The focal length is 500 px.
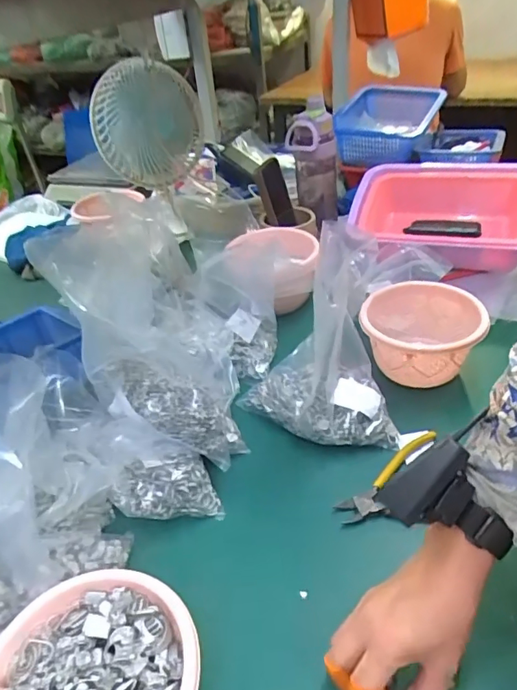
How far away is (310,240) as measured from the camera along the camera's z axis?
0.84 metres

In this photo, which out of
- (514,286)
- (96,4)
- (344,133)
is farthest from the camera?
(344,133)

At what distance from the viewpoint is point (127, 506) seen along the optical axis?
489 mm

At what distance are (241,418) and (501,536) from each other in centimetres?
35.4

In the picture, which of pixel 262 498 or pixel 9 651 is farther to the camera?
pixel 262 498

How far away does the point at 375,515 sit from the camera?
500 millimetres

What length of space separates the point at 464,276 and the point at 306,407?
456 millimetres

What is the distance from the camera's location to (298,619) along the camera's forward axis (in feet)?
1.45

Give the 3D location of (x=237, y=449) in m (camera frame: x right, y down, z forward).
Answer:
(-0.025, 0.122, 0.586)

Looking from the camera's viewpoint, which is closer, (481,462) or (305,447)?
(481,462)

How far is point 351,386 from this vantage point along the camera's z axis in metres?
0.60

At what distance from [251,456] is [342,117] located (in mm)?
845

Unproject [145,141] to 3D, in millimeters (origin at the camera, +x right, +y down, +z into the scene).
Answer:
(-220, -396, 972)

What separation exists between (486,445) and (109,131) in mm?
861

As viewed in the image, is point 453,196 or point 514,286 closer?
point 514,286

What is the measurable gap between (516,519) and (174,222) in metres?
0.90

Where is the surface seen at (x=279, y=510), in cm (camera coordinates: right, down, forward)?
(2.2, 17.4, 52.8)

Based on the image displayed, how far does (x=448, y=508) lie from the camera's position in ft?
1.15

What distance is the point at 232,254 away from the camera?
1.987 feet

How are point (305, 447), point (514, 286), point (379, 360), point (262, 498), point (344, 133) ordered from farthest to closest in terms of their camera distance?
point (344, 133) → point (514, 286) → point (379, 360) → point (305, 447) → point (262, 498)

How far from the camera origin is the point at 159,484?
516 millimetres

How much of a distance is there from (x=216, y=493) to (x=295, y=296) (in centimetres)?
32.1

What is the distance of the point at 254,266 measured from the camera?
649 millimetres
